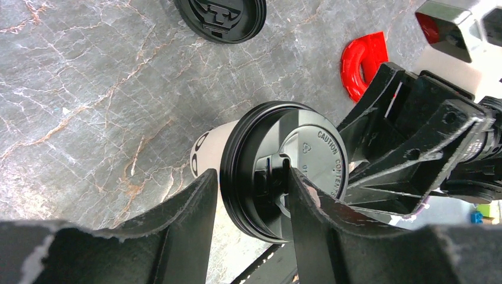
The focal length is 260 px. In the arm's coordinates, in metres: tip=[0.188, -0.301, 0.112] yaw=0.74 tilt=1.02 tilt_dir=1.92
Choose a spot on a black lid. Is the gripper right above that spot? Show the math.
Black lid: pixel (227, 21)
Spot straight below the gripper: (251, 174)
Offset right in the image ≈ 0.029 m (measured parallel to the ground, though from here the point appears left of the landing spot)
Offset up in the image ≈ 0.139 m
Image right, in the arm's axes = (cos(yaw), sin(yaw)) = (cos(0.74), sin(0.74)) = (0.738, 0.674)
Image up, in the arm's axes = (-sin(yaw), cos(yaw)) = (-0.674, 0.738)
Move = offset right · image right + offset up · image up = 0.029 · (0.738, 0.674) + 0.139 · (-0.674, 0.738) = (-0.072, 0.122) m
New position = tip + move = (0.188, -0.301) + (-0.072, 0.122) = (0.116, -0.179) m
Distance to move = √((-0.072)² + 0.122²) = 0.142 m
Lined up (within 0.02 m)? 0.142 ≥ 0.02, so no
